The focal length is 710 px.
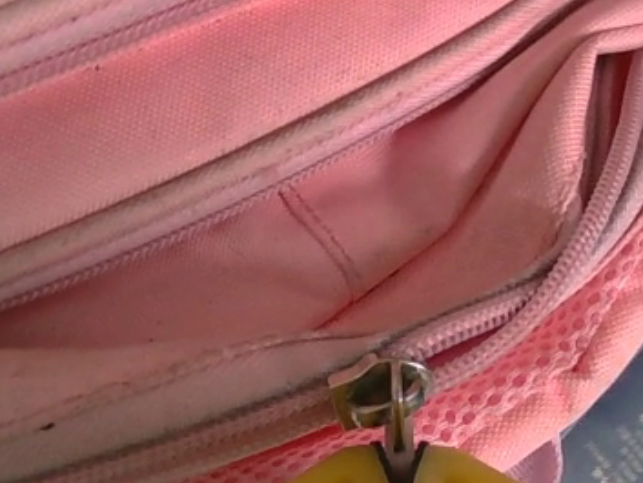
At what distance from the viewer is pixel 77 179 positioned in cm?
10.8

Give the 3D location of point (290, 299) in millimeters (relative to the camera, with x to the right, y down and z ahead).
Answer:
(-5, 9, 117)

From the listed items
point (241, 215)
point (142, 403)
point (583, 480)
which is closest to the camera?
point (142, 403)

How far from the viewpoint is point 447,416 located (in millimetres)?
110

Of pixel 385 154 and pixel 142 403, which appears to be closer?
pixel 142 403

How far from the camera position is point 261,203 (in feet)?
0.398

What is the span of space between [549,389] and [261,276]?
0.169 ft

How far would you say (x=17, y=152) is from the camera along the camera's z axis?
0.350 feet

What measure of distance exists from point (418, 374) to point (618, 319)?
0.048m

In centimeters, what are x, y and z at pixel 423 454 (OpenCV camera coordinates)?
(1.3, 2.6, 8.6)

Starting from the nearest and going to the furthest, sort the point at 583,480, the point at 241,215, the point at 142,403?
the point at 142,403, the point at 241,215, the point at 583,480

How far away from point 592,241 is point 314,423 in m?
0.050

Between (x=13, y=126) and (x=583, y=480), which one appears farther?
(x=583, y=480)

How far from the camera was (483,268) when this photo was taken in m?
0.110

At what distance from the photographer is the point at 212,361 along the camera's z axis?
101 millimetres

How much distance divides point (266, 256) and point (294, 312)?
11mm

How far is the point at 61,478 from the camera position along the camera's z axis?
99 mm

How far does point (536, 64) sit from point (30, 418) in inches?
3.81

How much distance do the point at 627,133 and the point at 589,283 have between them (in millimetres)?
26

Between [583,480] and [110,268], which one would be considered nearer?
[110,268]

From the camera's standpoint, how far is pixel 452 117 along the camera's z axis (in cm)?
12.5

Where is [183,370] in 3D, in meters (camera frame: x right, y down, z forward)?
(-0.019, 0.018, 0.100)

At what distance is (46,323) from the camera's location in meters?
0.114
